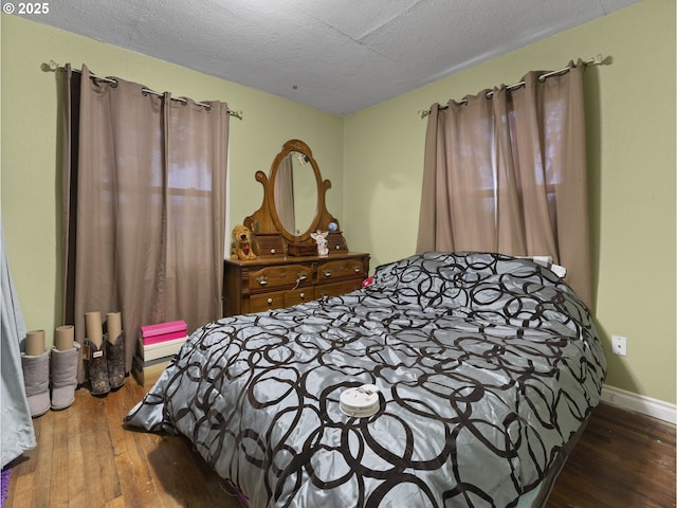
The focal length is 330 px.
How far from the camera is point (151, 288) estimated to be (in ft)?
8.10

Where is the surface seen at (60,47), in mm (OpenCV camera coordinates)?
(-1790, -1333, 2129)

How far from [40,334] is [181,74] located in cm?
207

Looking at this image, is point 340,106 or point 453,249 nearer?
point 453,249

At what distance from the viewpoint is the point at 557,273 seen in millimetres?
2049

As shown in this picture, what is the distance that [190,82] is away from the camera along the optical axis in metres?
2.65

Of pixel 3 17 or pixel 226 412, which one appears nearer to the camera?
pixel 226 412

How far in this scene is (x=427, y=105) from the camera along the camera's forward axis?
2918 millimetres

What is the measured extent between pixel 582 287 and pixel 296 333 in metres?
1.79

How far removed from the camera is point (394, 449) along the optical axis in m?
0.78

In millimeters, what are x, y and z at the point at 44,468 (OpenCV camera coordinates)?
(-1316, 961, 1480)

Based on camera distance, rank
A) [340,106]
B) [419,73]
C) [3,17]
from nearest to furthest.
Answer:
[3,17], [419,73], [340,106]

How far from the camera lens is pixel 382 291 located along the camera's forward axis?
7.45 ft

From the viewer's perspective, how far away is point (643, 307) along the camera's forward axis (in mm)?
1936

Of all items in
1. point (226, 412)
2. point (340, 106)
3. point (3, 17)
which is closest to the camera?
point (226, 412)

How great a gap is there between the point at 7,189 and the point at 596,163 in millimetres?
3639

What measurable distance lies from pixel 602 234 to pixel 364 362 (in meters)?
1.84

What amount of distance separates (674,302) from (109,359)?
136 inches

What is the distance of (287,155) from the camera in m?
3.27

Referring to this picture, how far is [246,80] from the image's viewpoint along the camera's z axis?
9.34 ft

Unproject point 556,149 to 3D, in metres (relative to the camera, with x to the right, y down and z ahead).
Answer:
(1.41, -0.67, 2.13)

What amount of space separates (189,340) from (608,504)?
1.91m
